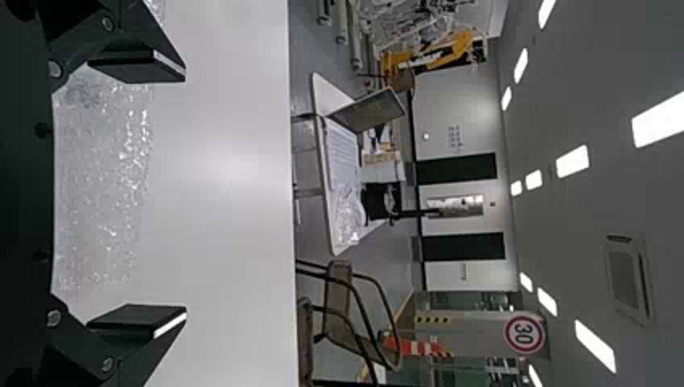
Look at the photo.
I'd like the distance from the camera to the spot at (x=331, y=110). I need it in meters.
Approximately 1.264 m.
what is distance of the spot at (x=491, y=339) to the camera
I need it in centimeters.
It's roughly 712.0 cm from the lens.
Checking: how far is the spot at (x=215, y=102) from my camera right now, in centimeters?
Close to 45.5 cm.
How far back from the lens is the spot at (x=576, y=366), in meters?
The depth is 5.197 m.
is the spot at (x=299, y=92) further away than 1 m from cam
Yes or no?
yes
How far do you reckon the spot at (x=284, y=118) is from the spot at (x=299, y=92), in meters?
Looks like 2.424 m.
